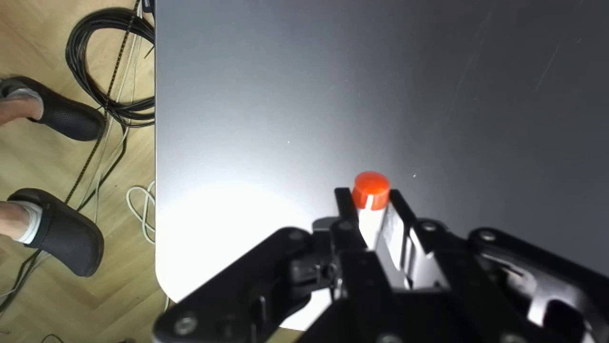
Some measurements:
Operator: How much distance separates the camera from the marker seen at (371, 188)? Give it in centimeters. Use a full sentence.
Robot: Looking through the camera, the marker seen at (371, 188) is about 15.6 centimeters away.
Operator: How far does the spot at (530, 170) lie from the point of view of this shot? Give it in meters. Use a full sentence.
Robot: The distance between the lens and the spot at (530, 170) is 0.304 meters.
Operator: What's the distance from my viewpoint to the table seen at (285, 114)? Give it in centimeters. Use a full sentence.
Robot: Along the camera's viewing axis, the table seen at (285, 114) is 28.9 centimeters out.
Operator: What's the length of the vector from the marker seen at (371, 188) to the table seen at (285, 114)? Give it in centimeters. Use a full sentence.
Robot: The vector from the marker seen at (371, 188) to the table seen at (285, 114) has a length of 15.1 centimeters.
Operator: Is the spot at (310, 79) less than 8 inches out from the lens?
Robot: nope
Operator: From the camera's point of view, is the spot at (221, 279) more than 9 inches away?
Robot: nope
